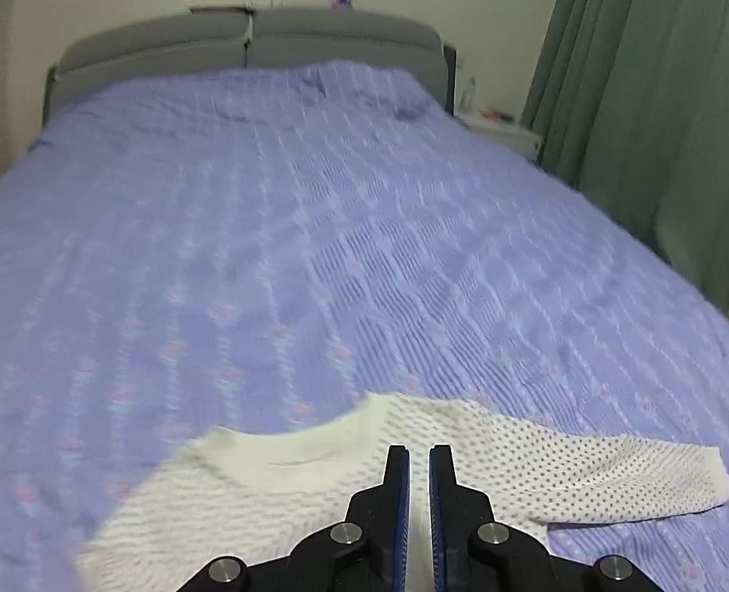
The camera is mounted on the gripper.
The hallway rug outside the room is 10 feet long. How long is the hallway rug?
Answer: The hallway rug is 10 feet long.
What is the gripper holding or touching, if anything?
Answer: The gripper does not appear to be holding anything, though its jaws are in front of the white top and it isn't clear whether they touch it.
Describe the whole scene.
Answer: A bed with a grey padded headboard is covered by a purple-blue bedspread with a striped floral pattern, and a white dotted long-sleeved top lies on it. A green curtain hangs on the right, near a small pale bedside table with a few items on it. The two black jaws of a gripper are at the bottom of the picture.
Could you tell me how far apart the point at (x=391, y=110) and the point at (x=483, y=105) really are? Tell me briefly.
Answer: Straight-line distance, the point at (x=391, y=110) to the point at (x=483, y=105): 1.267m.
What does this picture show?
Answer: It shows a black gripper over a white dotted garment laid out on a bed in a bedroom.
I'm wondering how far the green curtain at (x=668, y=114) is from the bed at (x=308, y=230). Use a full sentence.
Answer: Between the bed at (x=308, y=230) and the green curtain at (x=668, y=114), the distance is 1.599m.
